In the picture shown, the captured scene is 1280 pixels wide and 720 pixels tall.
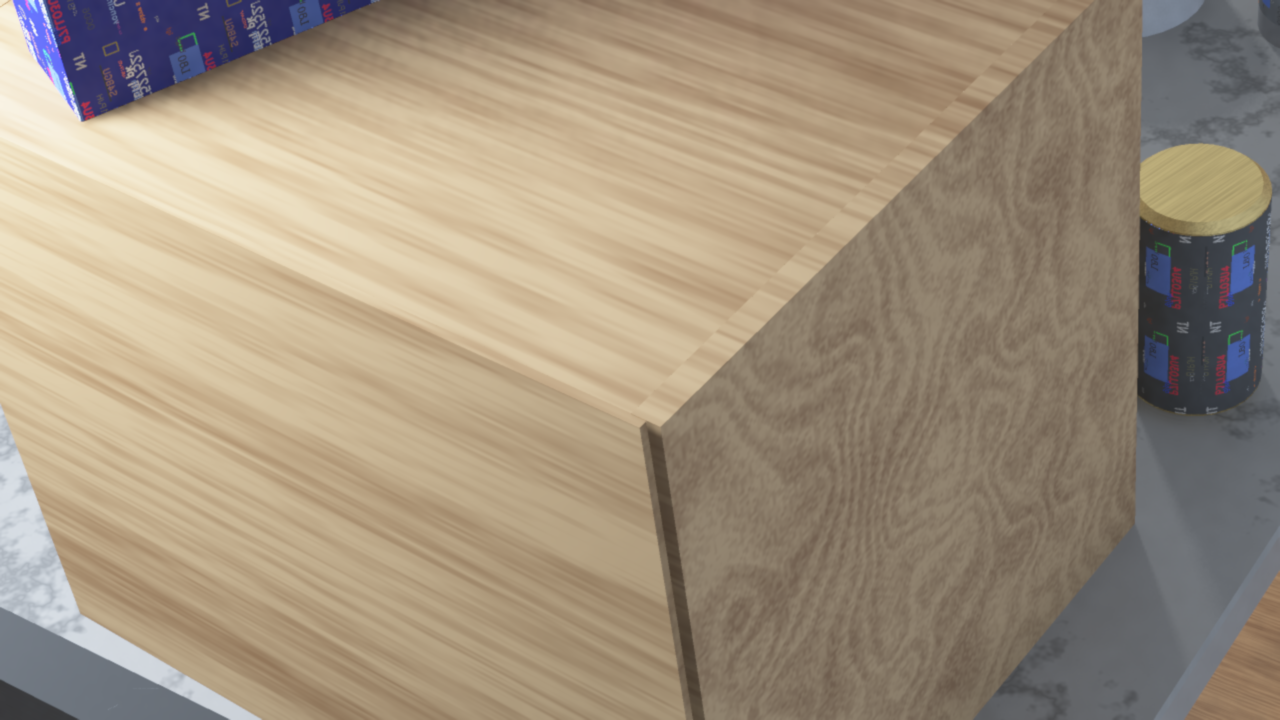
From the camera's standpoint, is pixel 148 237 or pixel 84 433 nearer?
pixel 148 237

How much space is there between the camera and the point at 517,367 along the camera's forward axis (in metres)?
0.886

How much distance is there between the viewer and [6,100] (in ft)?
3.403

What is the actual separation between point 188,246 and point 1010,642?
16.27 inches

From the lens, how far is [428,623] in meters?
1.039

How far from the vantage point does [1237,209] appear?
3.949 ft

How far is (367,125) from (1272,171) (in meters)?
0.605

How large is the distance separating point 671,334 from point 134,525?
1.213ft

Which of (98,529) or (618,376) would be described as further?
(98,529)

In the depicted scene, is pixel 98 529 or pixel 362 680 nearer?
pixel 362 680

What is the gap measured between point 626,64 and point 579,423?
186 mm

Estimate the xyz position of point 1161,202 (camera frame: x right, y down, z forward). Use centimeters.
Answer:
(24.0, -7.2, 121.3)

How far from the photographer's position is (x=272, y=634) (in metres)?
1.141

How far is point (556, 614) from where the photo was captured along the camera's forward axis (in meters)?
0.969

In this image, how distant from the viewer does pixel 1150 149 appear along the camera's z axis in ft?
4.714

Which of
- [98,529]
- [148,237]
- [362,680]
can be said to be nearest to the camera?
[148,237]

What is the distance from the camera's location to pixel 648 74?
1.001 meters

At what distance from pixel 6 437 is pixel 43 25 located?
417mm

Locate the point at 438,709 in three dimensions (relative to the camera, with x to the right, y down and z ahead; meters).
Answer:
(-0.082, 0.143, 1.081)

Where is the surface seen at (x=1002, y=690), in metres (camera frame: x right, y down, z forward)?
(0.160, 0.146, 1.168)

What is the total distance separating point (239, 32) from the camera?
103.3 cm

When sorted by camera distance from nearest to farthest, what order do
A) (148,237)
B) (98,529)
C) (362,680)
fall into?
1. (148,237)
2. (362,680)
3. (98,529)

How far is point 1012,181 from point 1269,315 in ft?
1.228
